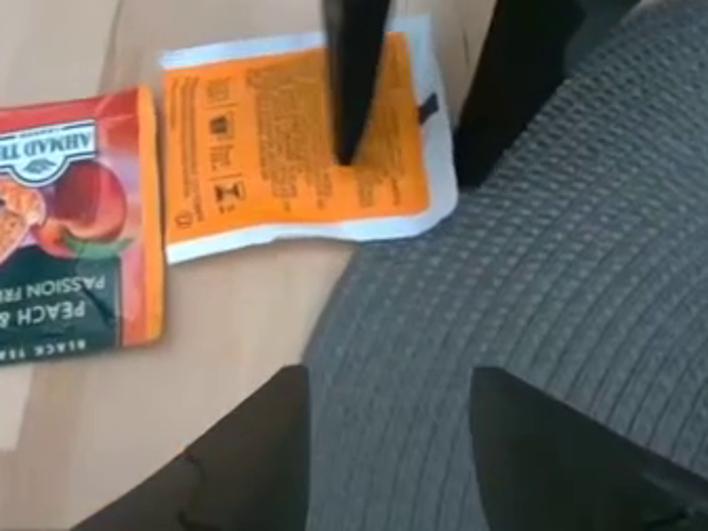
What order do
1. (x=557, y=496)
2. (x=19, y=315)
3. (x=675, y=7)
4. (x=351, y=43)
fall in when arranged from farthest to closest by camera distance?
(x=675, y=7), (x=19, y=315), (x=351, y=43), (x=557, y=496)

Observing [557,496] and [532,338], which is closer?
[557,496]

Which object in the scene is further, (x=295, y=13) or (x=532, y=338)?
(x=295, y=13)

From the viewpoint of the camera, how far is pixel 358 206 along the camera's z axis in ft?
0.59

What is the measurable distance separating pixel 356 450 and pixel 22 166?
0.12 metres

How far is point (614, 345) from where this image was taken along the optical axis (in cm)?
16.8

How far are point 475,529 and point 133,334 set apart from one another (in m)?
0.10

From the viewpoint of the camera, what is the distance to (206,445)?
7.4cm

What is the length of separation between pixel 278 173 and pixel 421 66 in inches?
2.07

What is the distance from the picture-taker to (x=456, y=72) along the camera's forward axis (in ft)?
0.64

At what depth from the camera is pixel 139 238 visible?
0.587 feet

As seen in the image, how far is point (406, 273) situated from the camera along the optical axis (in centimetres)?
17.5

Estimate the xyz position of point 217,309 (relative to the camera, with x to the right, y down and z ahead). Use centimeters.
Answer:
(-3.5, 1.1, 17.4)

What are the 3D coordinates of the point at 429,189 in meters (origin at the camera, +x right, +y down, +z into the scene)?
(0.020, -0.020, 0.181)

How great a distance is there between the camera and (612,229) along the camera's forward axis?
17.8 centimetres

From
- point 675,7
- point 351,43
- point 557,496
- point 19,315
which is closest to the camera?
point 557,496

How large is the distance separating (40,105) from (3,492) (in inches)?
4.21

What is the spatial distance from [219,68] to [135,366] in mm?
89

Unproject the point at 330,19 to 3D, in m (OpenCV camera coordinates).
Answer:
(-0.005, -0.056, 0.156)

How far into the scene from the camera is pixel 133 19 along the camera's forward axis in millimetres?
206

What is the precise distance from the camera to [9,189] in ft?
0.61

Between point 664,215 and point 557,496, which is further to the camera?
point 664,215

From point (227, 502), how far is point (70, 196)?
0.472 feet
